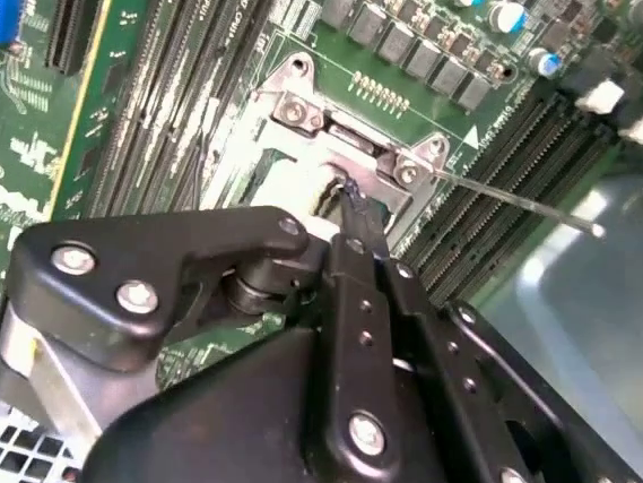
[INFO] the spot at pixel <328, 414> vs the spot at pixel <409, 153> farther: spot at pixel <409, 153>
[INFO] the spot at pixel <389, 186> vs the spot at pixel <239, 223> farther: spot at pixel <389, 186>
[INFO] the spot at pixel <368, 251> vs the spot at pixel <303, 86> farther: spot at pixel <303, 86>
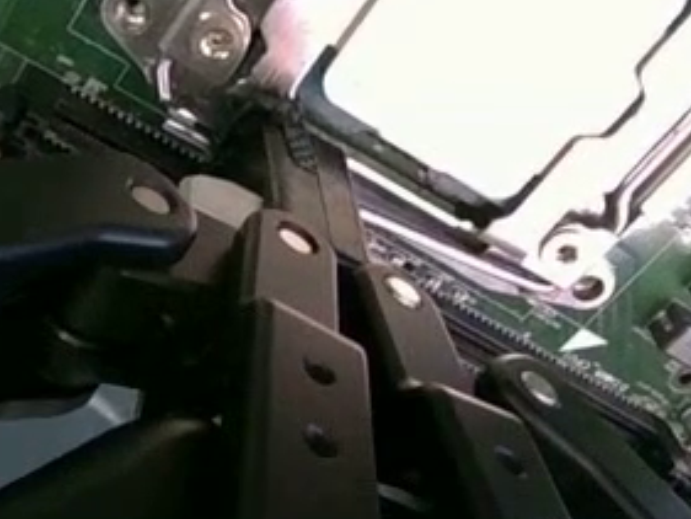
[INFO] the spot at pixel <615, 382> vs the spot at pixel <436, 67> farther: spot at pixel <615, 382>
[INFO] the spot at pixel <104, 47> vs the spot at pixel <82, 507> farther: spot at pixel <104, 47>
